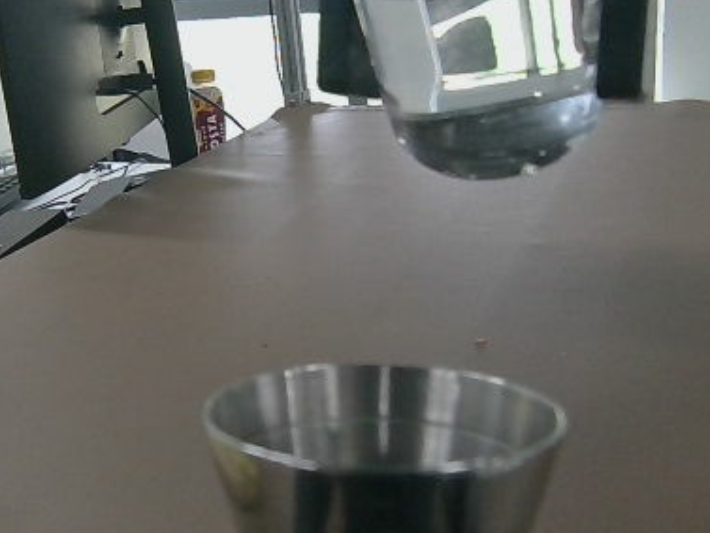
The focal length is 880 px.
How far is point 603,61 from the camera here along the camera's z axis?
0.16 m

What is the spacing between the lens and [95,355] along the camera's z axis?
2.050 feet

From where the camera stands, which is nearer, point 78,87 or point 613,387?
point 613,387

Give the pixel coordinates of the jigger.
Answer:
[383, 501]

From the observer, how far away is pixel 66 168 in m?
0.98

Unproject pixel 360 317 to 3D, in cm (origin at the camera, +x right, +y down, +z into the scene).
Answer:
(0.4, 3.8, 64.8)

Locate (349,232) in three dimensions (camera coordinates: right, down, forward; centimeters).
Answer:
(-0.6, -3.2, 82.3)

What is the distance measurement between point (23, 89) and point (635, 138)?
2.271 ft

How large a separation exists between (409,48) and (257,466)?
0.08 meters

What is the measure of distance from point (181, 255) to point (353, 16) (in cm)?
65.3

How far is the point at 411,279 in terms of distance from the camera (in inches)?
27.92

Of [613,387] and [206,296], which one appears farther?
[206,296]

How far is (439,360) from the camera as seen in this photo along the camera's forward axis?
578mm

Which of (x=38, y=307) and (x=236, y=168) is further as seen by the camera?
(x=236, y=168)

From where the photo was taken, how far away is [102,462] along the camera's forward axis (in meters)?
0.49

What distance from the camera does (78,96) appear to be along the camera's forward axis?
3.301 ft

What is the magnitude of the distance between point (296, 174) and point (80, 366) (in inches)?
18.64

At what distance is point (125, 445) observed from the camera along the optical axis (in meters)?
0.51
